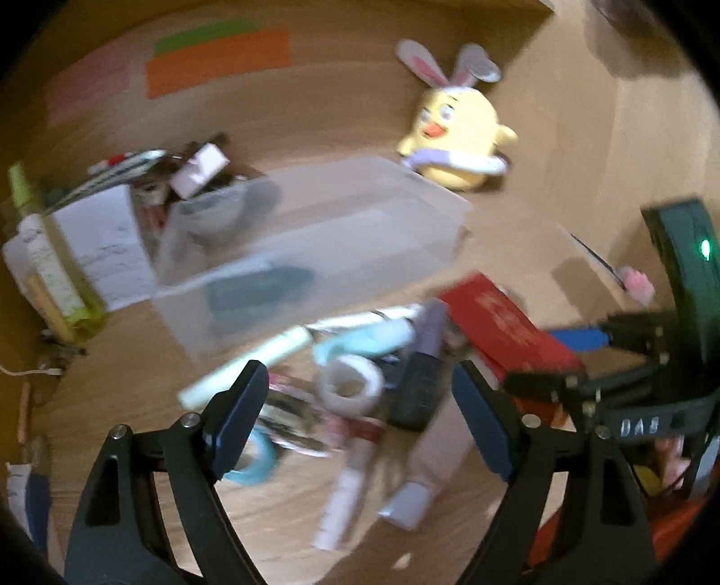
Q: the dark purple bottle at (423, 374) vs the white tape roll at (349, 387), which is further away
Options: the white tape roll | the dark purple bottle
A: the white tape roll
Q: The spot at pixel (500, 146) is how far from the camera?
Options: 0.135 m | 0.231 m | 0.396 m | 0.679 m
A: 0.396 m
Q: Is the teal tape roll at (257, 459) more in the foreground than the pale green tube at (272, 349)?
Options: Yes | No
A: Yes
Q: Is the spot at pixel (560, 194) farther from the camera than the spot at pixel (409, 114)?
Options: No | Yes
A: No
Q: Give me the direct distance from the teal tape roll at (257, 459) to the pale green tube at (272, 349).
Options: 0.039 m | 0.119 m | 0.056 m | 0.082 m
A: 0.082 m
